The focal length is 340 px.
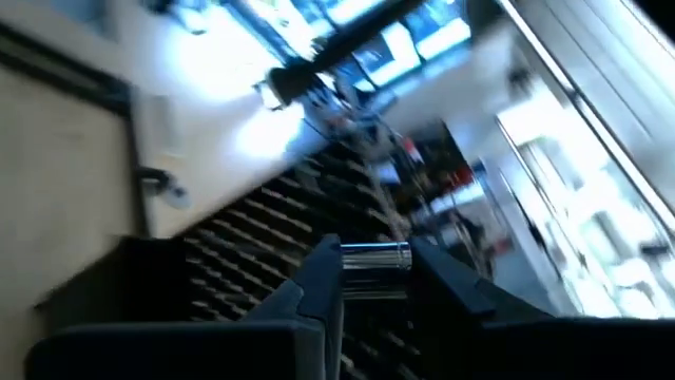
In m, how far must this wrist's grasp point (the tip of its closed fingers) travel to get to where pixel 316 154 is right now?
0.25

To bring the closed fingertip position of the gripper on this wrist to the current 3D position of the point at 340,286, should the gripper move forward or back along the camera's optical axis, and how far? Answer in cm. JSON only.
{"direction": "back", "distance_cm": 3.1}

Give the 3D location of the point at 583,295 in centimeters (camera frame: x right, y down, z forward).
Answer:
(241.4, 103.8, 341.0)

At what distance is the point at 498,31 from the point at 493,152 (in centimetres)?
140.7

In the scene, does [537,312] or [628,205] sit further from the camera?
[628,205]

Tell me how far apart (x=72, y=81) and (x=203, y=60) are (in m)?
0.64

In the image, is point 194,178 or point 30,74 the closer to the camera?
point 30,74

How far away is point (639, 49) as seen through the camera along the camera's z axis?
3022 millimetres

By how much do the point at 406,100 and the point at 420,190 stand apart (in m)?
1.44

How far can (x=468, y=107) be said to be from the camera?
404.8cm

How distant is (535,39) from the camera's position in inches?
130.75

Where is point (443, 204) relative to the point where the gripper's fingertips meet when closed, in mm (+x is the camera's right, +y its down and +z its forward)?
(993, 105, 3343)

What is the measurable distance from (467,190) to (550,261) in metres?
1.11

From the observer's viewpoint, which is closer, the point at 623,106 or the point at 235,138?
the point at 235,138

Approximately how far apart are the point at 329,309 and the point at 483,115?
433.3 cm

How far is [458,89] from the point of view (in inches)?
161.02

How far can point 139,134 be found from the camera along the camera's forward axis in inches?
25.63

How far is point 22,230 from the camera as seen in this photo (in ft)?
1.39

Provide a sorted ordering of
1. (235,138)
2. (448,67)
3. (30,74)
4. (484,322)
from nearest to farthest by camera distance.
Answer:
(484,322) → (30,74) → (235,138) → (448,67)

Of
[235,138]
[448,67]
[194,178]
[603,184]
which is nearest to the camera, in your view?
[194,178]

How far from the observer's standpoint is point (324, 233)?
1.076ft

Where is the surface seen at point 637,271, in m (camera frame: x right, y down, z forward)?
(2.820, 0.767, 3.252)

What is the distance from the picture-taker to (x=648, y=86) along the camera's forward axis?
2996 mm

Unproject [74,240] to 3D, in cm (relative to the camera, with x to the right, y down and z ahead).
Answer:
(-37.7, 6.7, 47.2)

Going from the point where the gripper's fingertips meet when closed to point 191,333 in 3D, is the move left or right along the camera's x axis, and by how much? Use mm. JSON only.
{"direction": "left", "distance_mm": 26}

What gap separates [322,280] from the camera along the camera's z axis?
0.242ft

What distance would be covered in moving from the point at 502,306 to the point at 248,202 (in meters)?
0.34
